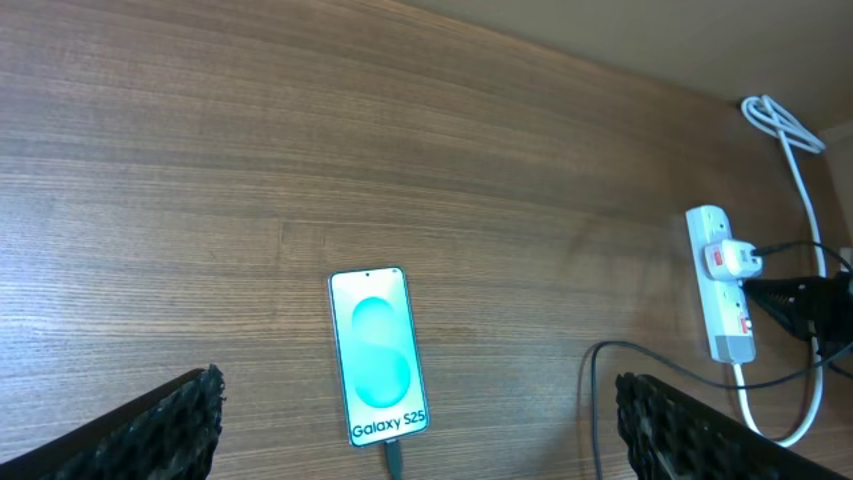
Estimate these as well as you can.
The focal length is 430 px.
Operator: depth of the phone seen at [387, 408]
(Unit: mm)
Robot: 364
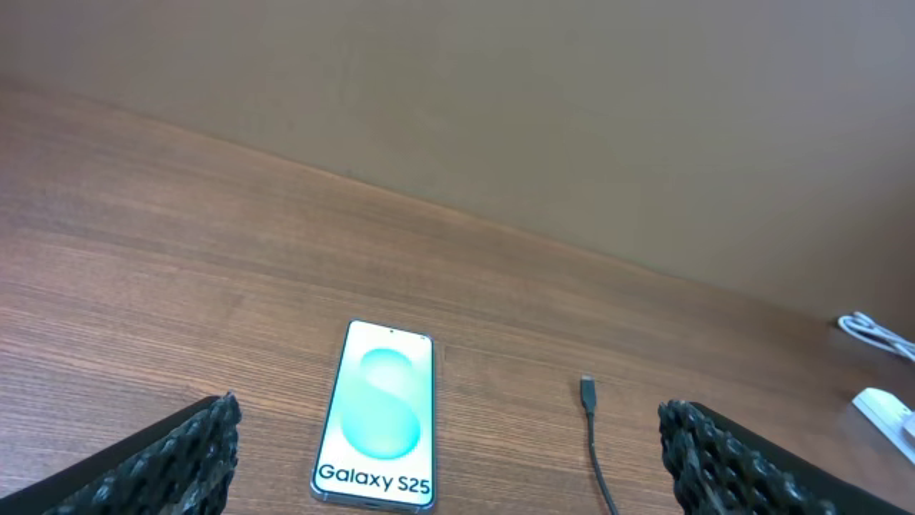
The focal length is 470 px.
Operator: depth of the phone seen at [373, 472]
(Unit: mm)
Robot: 263
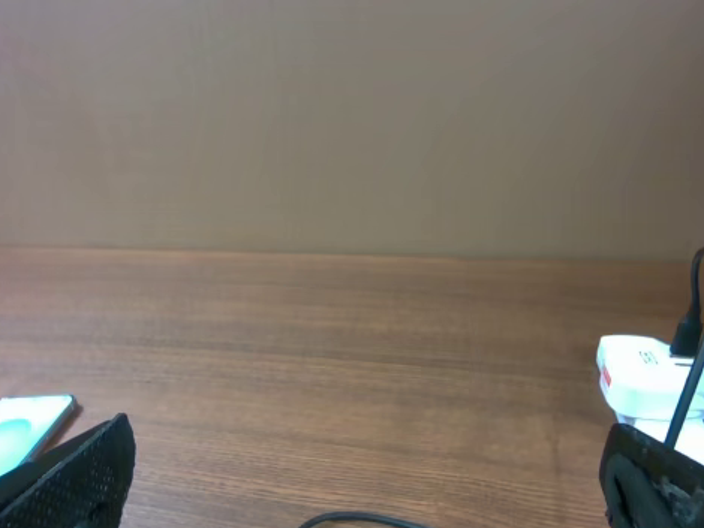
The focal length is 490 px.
Operator: depth of the white adapter seen at [644, 374]
(Unit: mm)
Robot: 313
